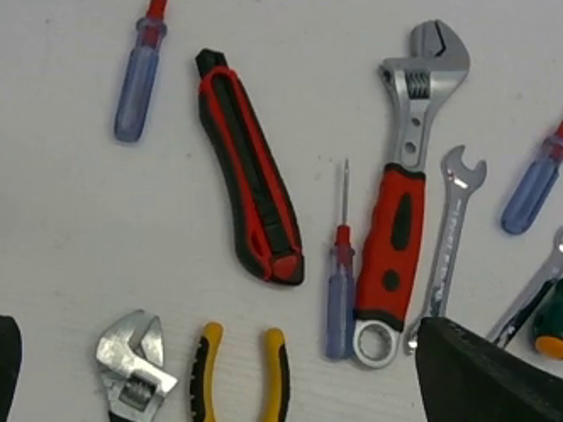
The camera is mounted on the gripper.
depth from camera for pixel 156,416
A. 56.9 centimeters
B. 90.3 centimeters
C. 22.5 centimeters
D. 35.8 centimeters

D

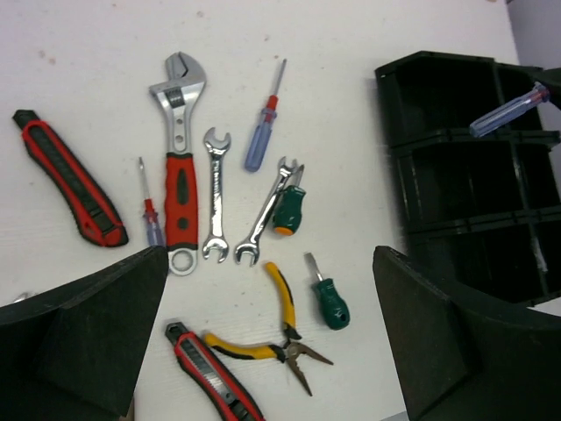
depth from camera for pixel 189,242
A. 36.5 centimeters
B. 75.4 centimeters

A

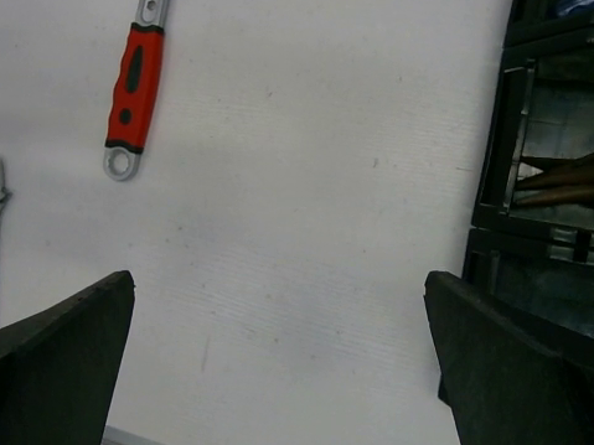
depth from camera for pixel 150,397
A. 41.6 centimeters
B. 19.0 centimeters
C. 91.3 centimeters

A

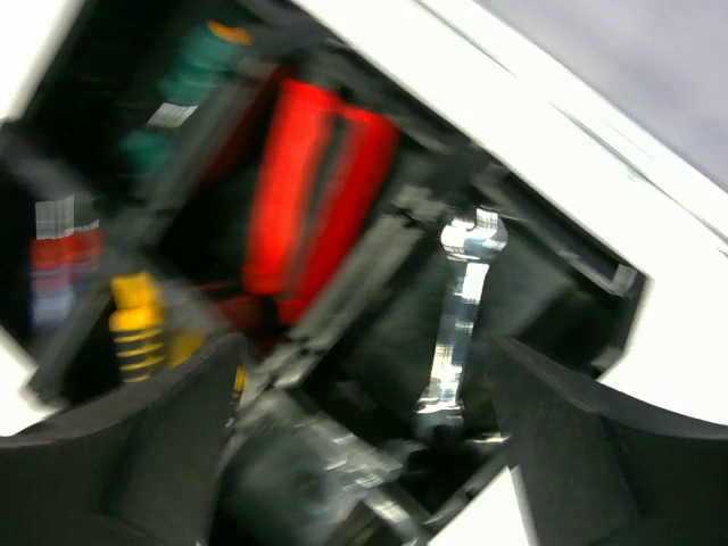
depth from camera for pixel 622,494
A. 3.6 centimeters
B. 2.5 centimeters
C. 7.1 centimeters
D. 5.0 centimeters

C

